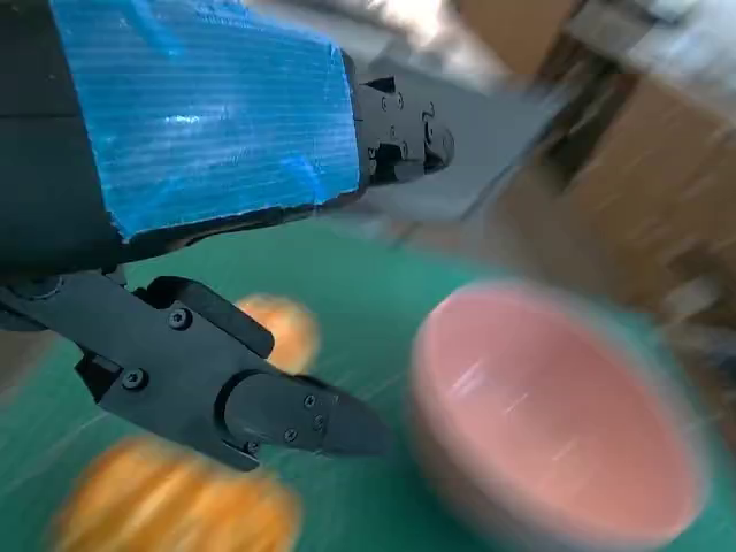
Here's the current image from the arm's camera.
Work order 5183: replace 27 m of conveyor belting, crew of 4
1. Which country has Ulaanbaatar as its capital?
Mongolia
2. Range to the bowl at (551, 424)? Tell me briefly.
37.4 cm from the camera.
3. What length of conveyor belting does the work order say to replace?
27 m
4. If I'm looking through this camera, how far away is the surface at (138, 465)? Tell me briefly.
Close to 23.3 cm.
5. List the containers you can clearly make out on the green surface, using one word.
Bowl
6. Give an estimate of the distance between the surface at (604, 178) and the bowl at (551, 424). Tell me briefly.
About 246.7 cm, straight-line.
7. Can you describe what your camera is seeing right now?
A black gripper with blue tape on it reaches over a green surface, with a pink bowl to the right and two orange-yellow items near the gripper's lower finger. The bowl and the background are blurred, as if the camera was moving. Brown, boxy shapes and a grey area can be made out behind the green surface.
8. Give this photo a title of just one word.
Gripper
